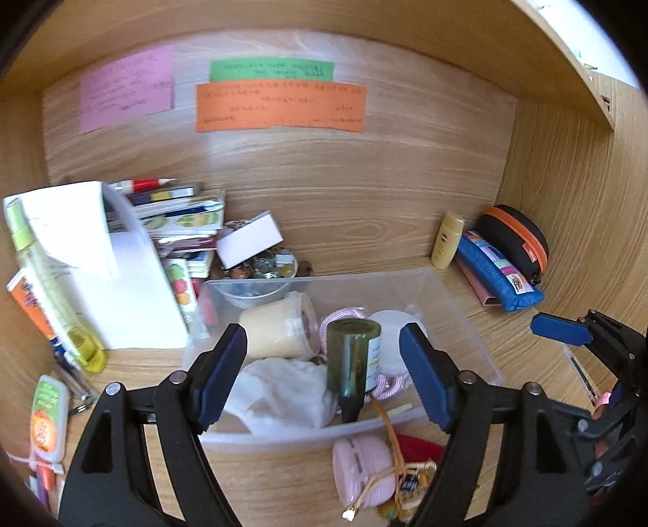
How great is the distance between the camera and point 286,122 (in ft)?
0.872

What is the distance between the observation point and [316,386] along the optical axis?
175mm

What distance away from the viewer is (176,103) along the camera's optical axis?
210mm

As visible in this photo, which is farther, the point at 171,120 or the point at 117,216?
the point at 171,120

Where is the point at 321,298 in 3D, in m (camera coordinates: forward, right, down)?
(0.274, -0.002, 0.041)

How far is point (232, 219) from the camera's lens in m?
0.317

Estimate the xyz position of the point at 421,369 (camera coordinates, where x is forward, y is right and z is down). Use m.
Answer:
(0.085, 0.038, 0.042)

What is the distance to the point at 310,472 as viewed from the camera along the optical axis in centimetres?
15.6

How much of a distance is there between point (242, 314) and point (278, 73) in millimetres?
272

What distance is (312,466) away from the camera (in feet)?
0.530

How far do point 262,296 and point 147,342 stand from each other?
0.160 meters

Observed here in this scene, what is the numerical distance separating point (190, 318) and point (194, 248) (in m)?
0.083

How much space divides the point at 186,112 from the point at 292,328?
0.886ft

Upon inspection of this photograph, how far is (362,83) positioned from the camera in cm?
25.4

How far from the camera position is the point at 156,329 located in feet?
0.741

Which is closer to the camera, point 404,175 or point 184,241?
point 184,241

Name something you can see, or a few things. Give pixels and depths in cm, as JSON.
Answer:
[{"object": "pink round case", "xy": [362, 466], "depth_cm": 11.9}, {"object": "white cloth", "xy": [284, 395], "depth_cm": 16.4}, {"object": "green bottle", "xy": [353, 356], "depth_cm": 16.3}, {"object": "cream tub", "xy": [275, 330], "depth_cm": 21.4}]

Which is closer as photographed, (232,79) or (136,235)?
(136,235)
